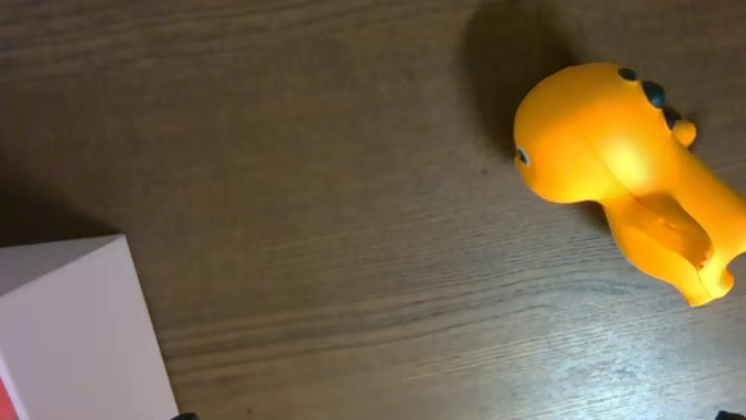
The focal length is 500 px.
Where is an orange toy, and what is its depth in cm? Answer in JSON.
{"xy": [600, 140], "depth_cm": 20.9}
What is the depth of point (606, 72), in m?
0.210
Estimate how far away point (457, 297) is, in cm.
29.0
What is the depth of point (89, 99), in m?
0.234
